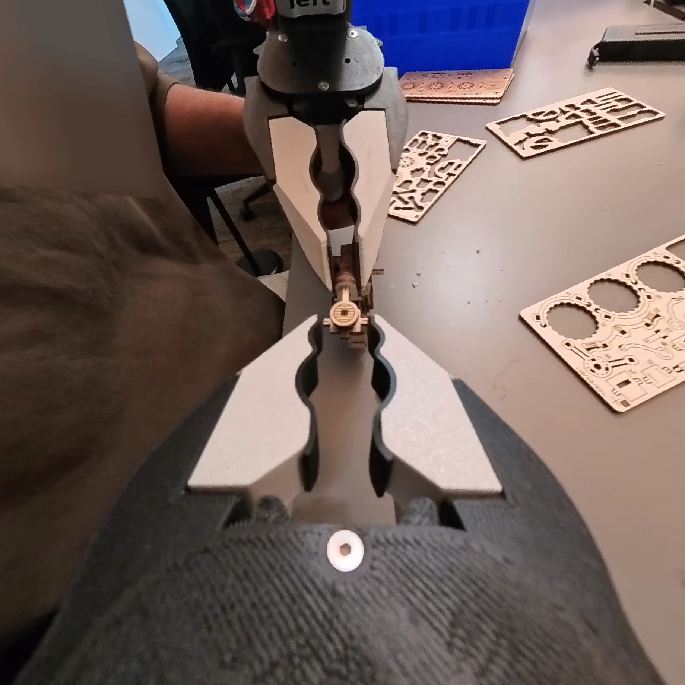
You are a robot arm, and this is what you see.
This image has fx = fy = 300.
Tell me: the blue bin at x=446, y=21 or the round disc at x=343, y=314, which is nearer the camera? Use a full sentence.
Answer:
Between the blue bin at x=446, y=21 and the round disc at x=343, y=314, the lens is nearest to the round disc.
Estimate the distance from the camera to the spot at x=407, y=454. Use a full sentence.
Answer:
The spot at x=407, y=454 lies at roughly 69 millimeters from the camera.
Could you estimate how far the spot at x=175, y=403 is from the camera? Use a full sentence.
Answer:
The spot at x=175, y=403 lies at roughly 203 millimeters from the camera.
